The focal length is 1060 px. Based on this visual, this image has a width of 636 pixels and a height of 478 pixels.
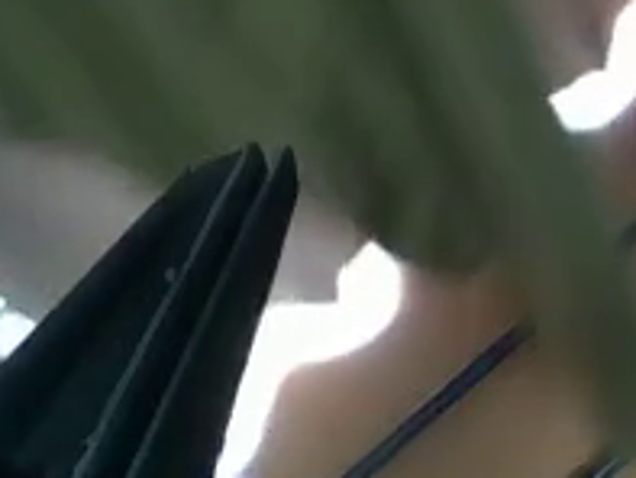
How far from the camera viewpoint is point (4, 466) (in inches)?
4.47

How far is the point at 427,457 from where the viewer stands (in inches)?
37.70

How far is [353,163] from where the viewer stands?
0.526m

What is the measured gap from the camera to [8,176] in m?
0.841

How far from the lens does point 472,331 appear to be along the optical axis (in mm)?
1003

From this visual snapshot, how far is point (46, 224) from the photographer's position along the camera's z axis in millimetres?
880

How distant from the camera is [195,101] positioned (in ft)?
1.791

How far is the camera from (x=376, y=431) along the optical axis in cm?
98.7

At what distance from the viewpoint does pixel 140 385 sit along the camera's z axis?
4.68 inches
